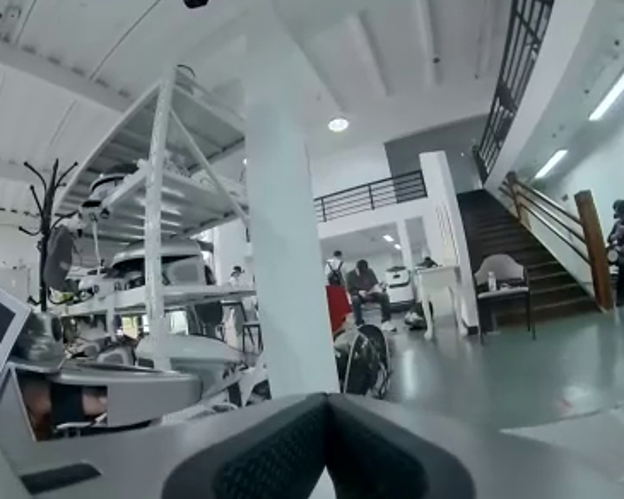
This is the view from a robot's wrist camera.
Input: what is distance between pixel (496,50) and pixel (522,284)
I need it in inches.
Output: 216.5 inches
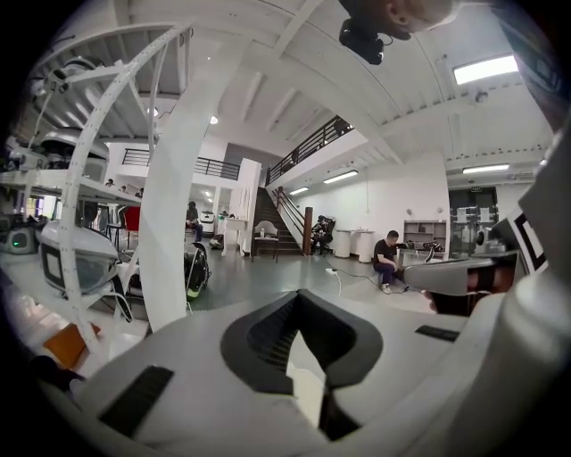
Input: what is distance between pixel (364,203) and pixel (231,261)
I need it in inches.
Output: 125.7 inches
